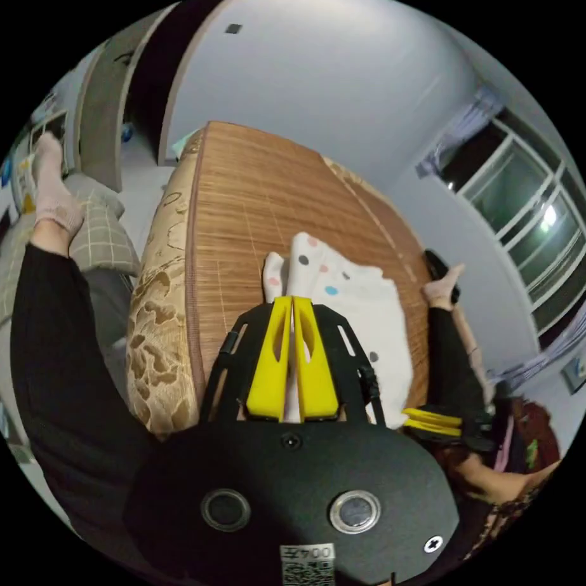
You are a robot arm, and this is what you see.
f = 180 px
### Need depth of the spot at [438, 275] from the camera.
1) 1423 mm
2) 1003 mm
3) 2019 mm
2

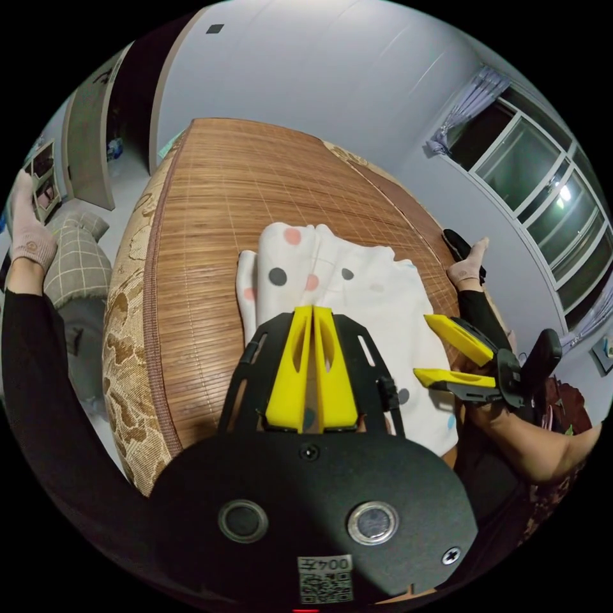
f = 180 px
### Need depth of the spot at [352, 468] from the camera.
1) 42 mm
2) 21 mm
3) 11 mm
1

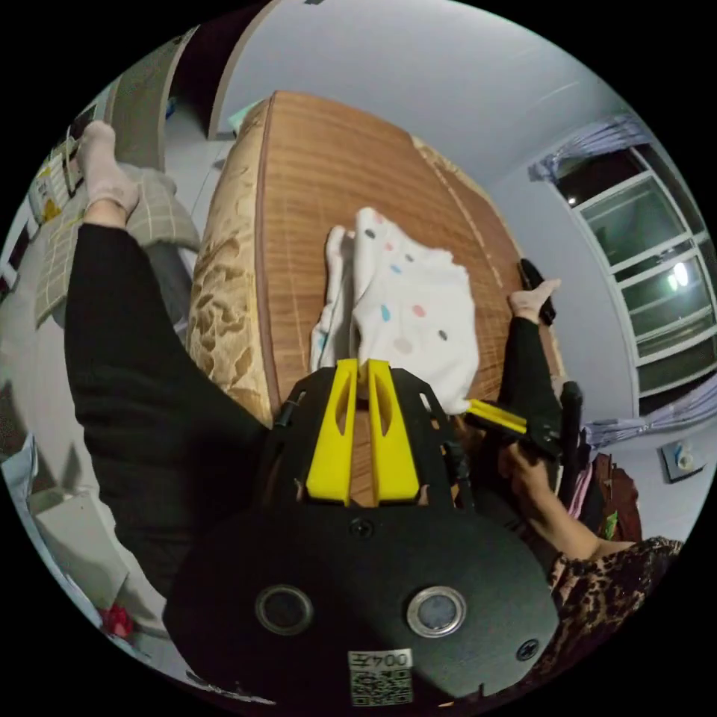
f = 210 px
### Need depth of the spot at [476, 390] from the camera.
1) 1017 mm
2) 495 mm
2

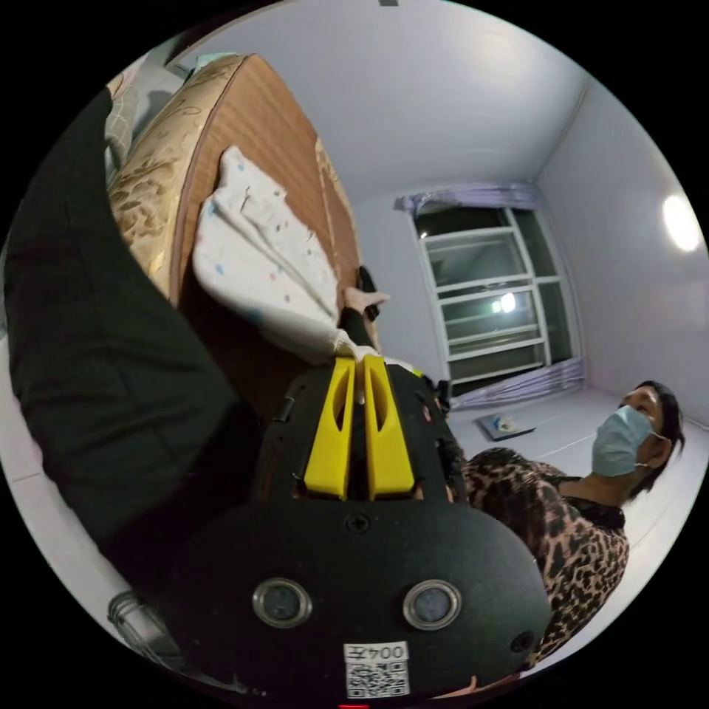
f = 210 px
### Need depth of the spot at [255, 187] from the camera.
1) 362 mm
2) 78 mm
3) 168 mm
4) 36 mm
1

